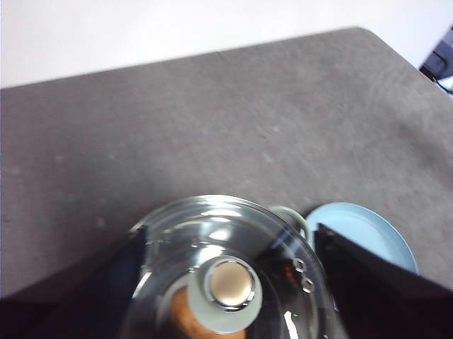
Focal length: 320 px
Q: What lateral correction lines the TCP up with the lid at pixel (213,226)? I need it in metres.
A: Something like 0.02 m left.
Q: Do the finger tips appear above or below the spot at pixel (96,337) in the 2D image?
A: The finger tips appear above the spot at pixel (96,337) in the 2D image.
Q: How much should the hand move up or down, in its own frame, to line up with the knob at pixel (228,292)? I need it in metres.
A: Move the gripper 0.13 m down.
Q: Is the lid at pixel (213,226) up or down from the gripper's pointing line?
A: The gripper should go down.
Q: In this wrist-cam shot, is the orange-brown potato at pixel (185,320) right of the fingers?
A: no
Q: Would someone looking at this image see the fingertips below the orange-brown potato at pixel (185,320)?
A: No.
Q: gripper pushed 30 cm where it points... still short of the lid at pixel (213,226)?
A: no
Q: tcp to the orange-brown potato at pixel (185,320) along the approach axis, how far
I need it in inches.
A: About 6 in, forward only.
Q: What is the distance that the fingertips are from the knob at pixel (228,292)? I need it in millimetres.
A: I estimate 169 mm.
